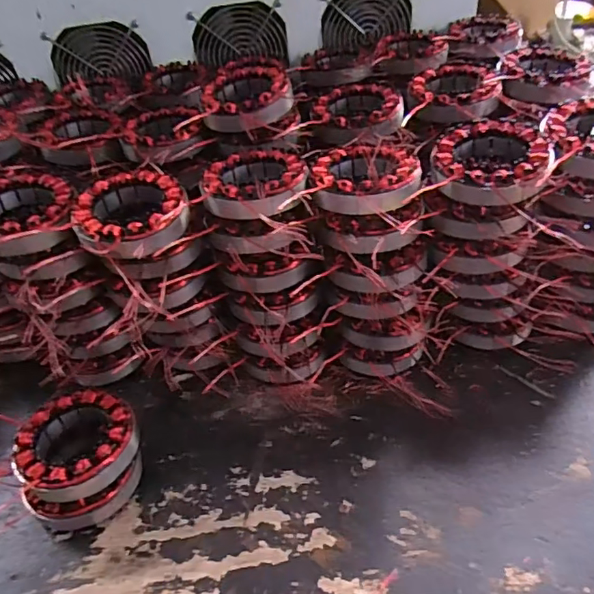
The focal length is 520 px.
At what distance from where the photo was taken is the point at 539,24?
38.69 inches

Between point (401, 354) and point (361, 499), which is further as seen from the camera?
point (401, 354)

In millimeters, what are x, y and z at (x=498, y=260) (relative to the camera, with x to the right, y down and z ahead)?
(161, -29, 414)

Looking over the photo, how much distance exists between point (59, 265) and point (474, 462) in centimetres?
36.9

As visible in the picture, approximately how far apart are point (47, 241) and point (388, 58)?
1.410ft

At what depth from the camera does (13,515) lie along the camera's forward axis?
41.1 centimetres

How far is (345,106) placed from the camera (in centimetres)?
52.6

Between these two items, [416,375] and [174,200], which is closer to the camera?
[174,200]

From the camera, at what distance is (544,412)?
44.1 cm

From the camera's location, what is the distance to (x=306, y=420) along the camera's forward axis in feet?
1.496

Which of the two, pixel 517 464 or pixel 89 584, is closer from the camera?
pixel 89 584

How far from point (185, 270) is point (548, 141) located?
0.998 ft

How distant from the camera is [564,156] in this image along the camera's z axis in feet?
1.275

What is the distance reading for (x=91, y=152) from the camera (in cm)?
50.5

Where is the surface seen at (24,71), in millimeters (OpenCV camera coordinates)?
(-323, -268, 615)

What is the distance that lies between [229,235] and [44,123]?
27.6 cm

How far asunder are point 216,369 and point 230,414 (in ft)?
0.152

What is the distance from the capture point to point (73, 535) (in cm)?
39.9

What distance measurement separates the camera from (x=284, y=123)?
49.3 centimetres

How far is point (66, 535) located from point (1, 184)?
286mm

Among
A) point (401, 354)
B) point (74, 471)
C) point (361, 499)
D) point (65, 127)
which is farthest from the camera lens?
point (65, 127)

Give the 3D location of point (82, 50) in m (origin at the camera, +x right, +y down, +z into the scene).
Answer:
(-0.255, -0.292, 0.615)

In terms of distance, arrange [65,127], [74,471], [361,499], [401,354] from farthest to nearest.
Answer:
1. [65,127]
2. [401,354]
3. [361,499]
4. [74,471]
